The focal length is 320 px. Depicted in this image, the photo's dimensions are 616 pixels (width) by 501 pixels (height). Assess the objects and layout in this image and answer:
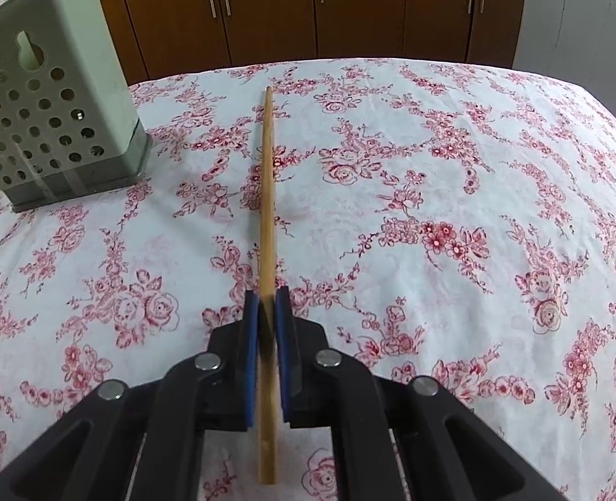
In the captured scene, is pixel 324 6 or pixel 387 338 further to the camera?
pixel 324 6

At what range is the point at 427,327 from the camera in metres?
0.121

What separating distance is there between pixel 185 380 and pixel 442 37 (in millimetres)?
1580

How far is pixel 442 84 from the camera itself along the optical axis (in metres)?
0.249

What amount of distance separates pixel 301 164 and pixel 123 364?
141 millimetres

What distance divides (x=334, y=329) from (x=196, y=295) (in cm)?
6.0

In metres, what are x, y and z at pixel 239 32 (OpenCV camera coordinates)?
(-0.244, -0.847, 0.993)

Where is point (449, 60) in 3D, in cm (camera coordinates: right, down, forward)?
(72.5, -88.7, 120.9)

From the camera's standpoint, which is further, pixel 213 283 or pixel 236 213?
pixel 236 213

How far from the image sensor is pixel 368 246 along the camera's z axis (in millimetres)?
144

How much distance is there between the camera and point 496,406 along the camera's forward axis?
9.9 cm

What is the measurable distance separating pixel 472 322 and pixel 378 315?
0.141 ft

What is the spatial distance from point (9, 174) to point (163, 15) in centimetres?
114.8

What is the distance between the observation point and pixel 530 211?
15.6 centimetres

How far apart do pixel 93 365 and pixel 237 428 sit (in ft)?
0.284

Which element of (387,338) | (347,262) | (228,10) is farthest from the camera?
(228,10)

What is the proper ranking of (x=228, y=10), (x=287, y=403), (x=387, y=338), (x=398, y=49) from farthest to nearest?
(x=398, y=49) → (x=228, y=10) → (x=387, y=338) → (x=287, y=403)

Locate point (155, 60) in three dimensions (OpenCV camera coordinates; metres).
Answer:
(-0.606, -0.773, 0.998)

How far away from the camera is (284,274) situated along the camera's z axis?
0.446 feet

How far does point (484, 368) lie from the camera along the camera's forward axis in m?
0.109

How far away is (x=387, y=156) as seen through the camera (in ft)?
0.602

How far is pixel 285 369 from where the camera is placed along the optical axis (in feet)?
0.259

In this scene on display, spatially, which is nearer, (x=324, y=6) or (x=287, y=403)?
(x=287, y=403)
